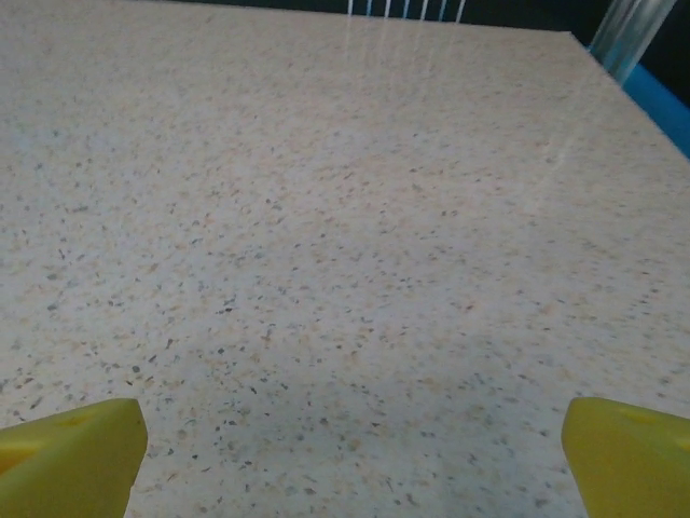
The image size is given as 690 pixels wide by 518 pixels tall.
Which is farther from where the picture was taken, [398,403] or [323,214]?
[323,214]

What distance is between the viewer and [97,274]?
0.635 ft

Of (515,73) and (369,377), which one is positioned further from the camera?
(515,73)

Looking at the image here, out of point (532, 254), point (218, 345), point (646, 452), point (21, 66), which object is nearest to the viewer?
point (646, 452)

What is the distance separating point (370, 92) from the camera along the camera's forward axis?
0.32 meters

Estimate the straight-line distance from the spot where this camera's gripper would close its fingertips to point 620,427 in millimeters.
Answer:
51

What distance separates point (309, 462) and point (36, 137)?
0.25m

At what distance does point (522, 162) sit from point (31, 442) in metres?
0.29

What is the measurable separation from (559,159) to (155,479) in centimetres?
29.6

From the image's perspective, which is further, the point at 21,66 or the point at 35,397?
the point at 21,66

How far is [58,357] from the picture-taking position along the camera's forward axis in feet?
0.55

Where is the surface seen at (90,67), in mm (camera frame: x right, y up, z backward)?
(-189, 144, -308)

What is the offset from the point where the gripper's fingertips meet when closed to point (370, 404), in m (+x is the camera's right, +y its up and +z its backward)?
(0.008, -0.021, -0.074)

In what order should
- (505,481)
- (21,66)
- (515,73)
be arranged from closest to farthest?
(505,481)
(21,66)
(515,73)

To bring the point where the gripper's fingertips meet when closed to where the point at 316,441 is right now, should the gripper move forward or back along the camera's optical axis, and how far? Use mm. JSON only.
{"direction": "forward", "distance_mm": 63}

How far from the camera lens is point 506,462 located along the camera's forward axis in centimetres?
15.8

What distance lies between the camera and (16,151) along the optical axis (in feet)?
0.80

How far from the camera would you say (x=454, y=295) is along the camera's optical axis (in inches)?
8.11

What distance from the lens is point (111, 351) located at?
0.17 metres

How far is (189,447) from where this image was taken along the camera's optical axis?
0.494ft

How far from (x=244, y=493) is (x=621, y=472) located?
116 millimetres

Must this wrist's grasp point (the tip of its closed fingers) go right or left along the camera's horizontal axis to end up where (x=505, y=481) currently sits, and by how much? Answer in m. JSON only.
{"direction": "right", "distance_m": 0.057}

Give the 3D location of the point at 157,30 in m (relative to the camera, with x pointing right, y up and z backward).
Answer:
(-0.160, 0.197, -0.355)

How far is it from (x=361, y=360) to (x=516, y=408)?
6.6 cm

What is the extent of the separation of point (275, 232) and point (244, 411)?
3.72 inches

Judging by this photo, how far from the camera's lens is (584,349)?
0.19m

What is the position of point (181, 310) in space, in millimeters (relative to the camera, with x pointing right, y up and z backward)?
(-73, -21, -186)
